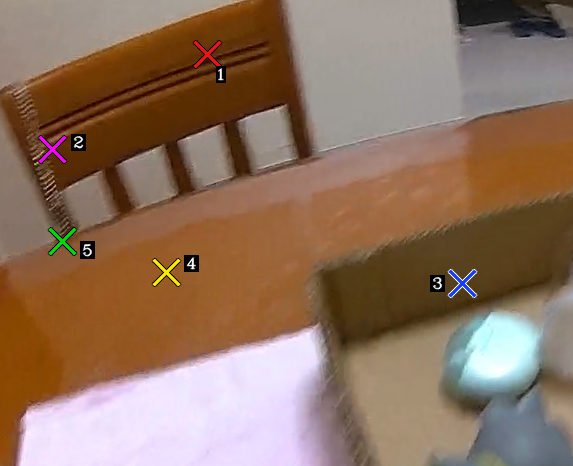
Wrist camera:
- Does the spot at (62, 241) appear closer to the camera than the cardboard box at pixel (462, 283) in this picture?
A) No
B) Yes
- A
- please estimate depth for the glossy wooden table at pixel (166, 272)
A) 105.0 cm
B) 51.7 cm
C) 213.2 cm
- B
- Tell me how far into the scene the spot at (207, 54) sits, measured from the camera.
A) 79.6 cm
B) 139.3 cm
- A
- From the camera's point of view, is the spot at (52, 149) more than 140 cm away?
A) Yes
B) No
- B
